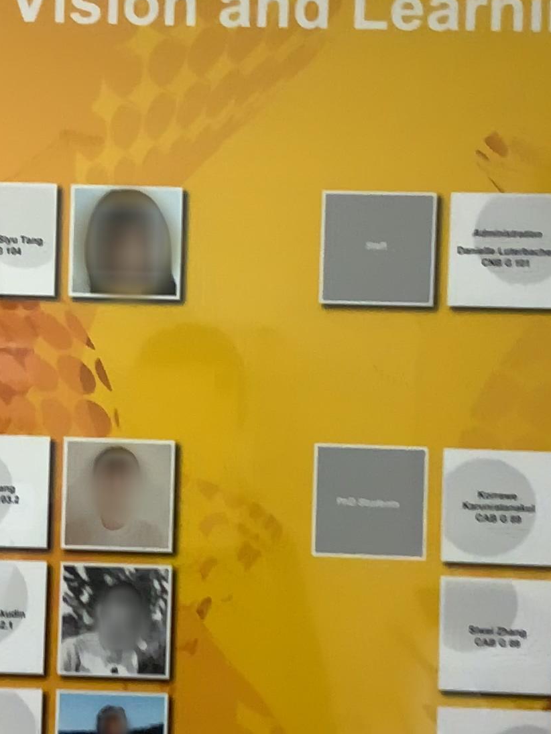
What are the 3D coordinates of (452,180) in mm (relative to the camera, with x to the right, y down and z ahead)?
(117, -124, 724)

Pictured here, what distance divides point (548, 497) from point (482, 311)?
13 centimetres

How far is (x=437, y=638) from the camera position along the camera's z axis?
0.72 meters

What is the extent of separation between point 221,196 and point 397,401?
181 millimetres

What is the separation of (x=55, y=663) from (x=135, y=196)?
0.32 metres

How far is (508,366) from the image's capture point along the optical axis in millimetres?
723

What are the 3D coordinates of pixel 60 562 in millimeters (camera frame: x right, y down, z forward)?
(-144, 131, 709)

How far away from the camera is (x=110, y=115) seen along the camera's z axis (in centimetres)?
71

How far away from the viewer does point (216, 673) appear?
0.72m

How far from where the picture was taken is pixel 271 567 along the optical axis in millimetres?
717

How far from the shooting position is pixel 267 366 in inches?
28.2

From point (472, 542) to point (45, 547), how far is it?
0.28 meters

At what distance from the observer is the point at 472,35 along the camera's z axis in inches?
28.6

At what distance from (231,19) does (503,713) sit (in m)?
0.50

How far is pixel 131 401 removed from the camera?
714 millimetres

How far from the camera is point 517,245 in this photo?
0.73m

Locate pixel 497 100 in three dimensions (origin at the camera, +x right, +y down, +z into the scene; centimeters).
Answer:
(15, -18, 73)
